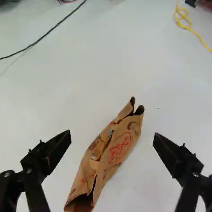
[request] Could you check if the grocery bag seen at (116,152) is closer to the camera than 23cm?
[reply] no
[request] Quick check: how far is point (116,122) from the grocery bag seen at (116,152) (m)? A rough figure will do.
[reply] 0.16m or so.
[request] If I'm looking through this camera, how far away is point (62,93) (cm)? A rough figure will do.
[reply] 71cm, roughly.
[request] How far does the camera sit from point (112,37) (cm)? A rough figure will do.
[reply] 88cm, roughly.
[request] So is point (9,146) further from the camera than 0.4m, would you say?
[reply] yes
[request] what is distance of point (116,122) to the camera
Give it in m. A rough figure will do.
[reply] I'd say 0.32m.
